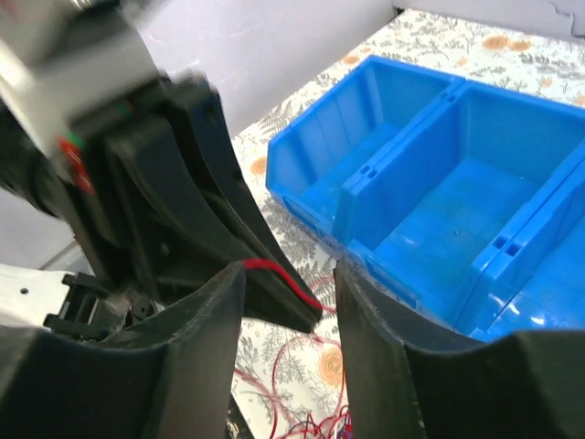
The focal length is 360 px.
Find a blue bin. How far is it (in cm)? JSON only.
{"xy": [425, 203], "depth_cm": 46.7}
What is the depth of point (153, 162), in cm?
12.5
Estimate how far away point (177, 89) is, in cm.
14.1
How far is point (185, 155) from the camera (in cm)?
14.8
